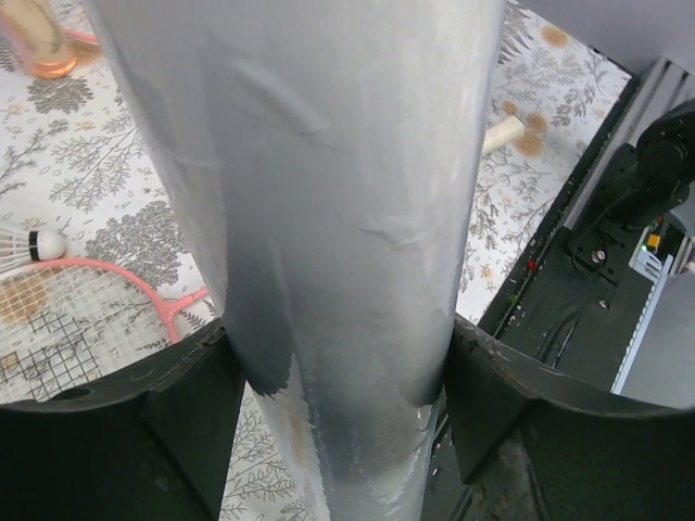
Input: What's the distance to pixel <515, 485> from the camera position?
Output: Approximately 8.0 centimetres
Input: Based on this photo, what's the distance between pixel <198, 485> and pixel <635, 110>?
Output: Approximately 70.5 centimetres
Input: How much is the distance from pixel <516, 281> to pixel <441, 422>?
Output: Approximately 17.2 centimetres
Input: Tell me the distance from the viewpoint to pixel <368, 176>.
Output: Approximately 6.5 centimetres
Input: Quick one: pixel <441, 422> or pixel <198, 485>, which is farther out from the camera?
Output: Pixel <441, 422>
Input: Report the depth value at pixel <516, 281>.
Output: Approximately 45.3 centimetres
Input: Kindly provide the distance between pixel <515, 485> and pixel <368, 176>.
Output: Approximately 6.5 centimetres
